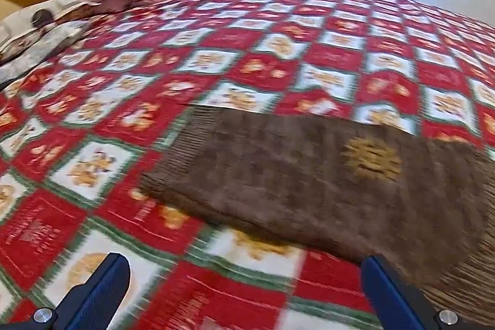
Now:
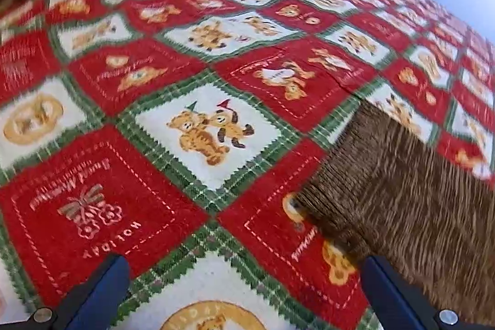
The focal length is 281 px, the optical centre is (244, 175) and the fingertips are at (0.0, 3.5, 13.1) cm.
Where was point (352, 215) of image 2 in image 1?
[176, 183]
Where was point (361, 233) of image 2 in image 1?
[179, 191]
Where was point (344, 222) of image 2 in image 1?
[166, 189]
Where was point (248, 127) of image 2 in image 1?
[111, 158]
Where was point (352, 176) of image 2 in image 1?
[178, 160]
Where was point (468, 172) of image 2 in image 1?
[303, 114]
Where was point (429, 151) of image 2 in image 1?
[256, 116]
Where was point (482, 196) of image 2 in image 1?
[315, 127]
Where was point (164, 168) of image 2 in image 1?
[68, 198]
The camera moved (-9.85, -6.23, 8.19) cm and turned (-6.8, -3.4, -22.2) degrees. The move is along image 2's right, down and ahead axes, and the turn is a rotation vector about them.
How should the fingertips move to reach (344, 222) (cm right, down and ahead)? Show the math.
Same point in image 1: (166, 189)
Lens distortion: small
With the camera's turn undone = (166, 189) rotated by (6.8, 3.4, 22.2) degrees = (190, 129)
Shift in x = 190 - 344 = -154 px
Pixels from centre = 190 - 244 = -54 px
Depth = (focal length · move right - pixels from centre · move ahead) / shift = (281 · (-9.85) - (-54) · 8.19) / (-154) = (-2767.85 - (-442.26)) / (-154) = -2325.59 / (-154) = 15.1 cm
Right of the camera ≈ 5.7 cm
Down from the camera ≈ 2.7 cm
From the fingertips = (right, down, depth) - fingertips = (5.7, 2.7, 15.1) - (0.0, 3.5, 13.1) = (5.7, -0.8, 2.0) cm
Between the fingers? no
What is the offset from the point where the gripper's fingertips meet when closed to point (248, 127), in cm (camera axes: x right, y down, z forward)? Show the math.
Same point in image 1: (111, 158)
Lens distortion: too large to triangulate
Depth by eye ≈ 17.9 cm
Right of the camera = (x - centre x) · depth / focal length = (248 - 244) · 17.9 / 281 = 0.3 cm
Down from the camera = (y - centre y) · depth / focal length = (127 - 175) · 17.9 / 281 = -3.1 cm
From the fingertips = (right, down, depth) - fingertips = (0.3, -3.1, 17.9) - (0.0, 3.5, 13.1) = (0.3, -6.6, 4.8) cm
Between the fingers? no
